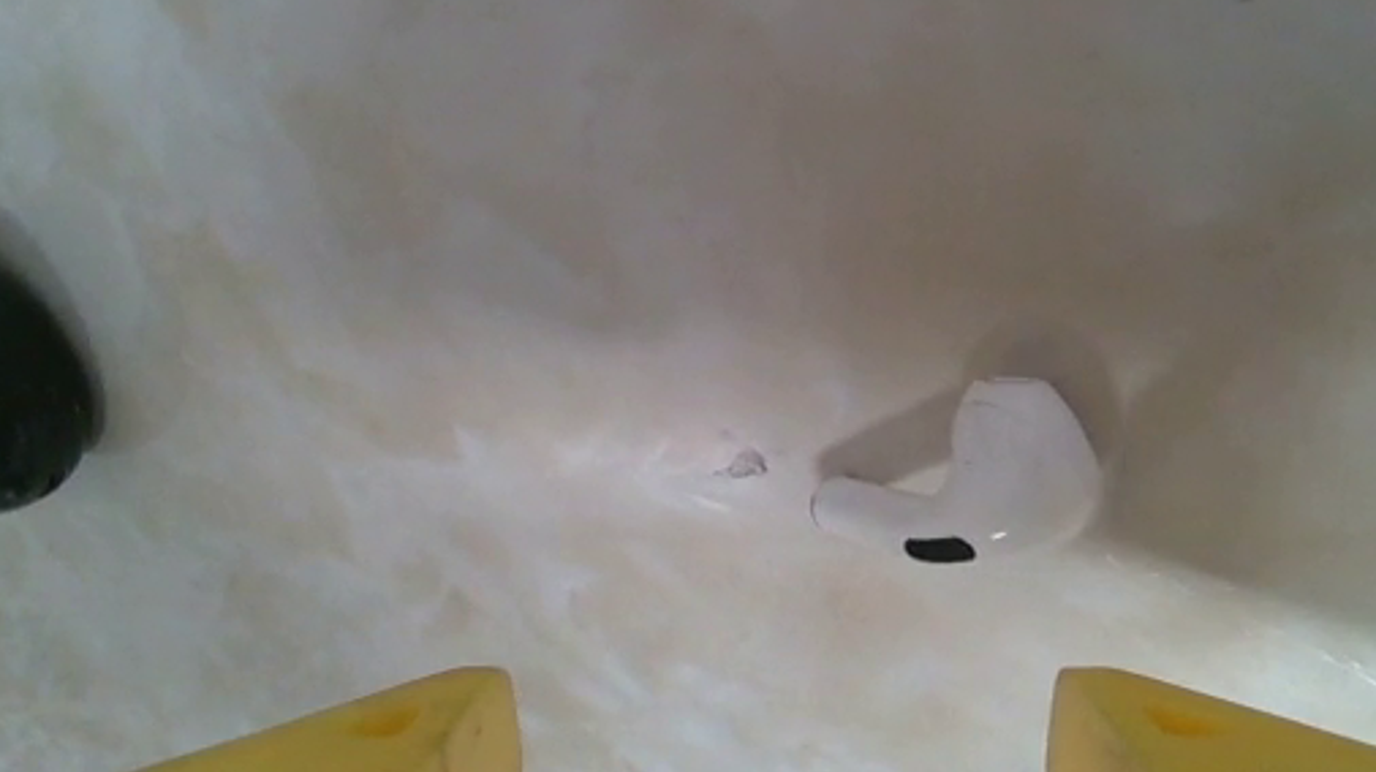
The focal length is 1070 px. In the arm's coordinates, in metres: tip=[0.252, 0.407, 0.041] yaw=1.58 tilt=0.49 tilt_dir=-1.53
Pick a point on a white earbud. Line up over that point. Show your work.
White earbud: pixel (969, 482)
Going straight down, the gripper lands at: (908, 536)
Error right in the image ≈ 0.006 m
Error up in the image ≈ 0.009 m
Image right, in the arm's axes = (cos(yaw), sin(yaw)) = (cos(1.58), sin(1.58)) = (-0.009, 1.000)
Image up, in the arm's axes = (-sin(yaw), cos(yaw)) = (-1.000, -0.009)
Move = error right × image right + error up × image up = 0.006 × (-0.009, 1.000) + 0.009 × (-1.000, -0.009) = (-0.009, 0.006) m
Goal = tip + move = (0.252, 0.407) + (-0.009, 0.006) = (0.243, 0.413) m
Length of the move = √((-0.009)² + 0.006²) = 0.011 m
Already lined up (within 0.02 m)? 0.011 < 0.02, so yes
